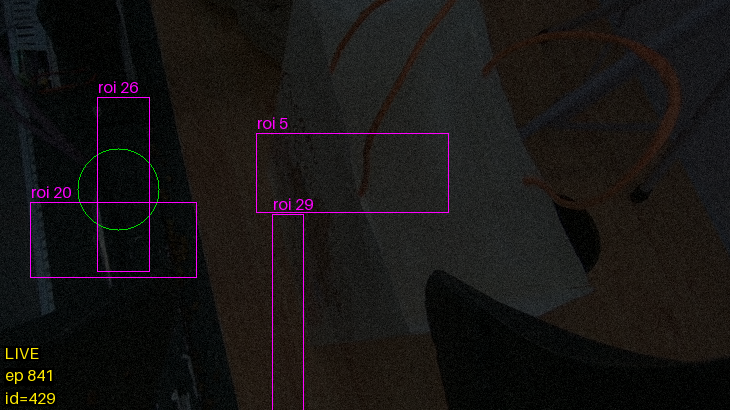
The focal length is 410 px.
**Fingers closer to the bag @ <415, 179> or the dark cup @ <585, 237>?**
the bag

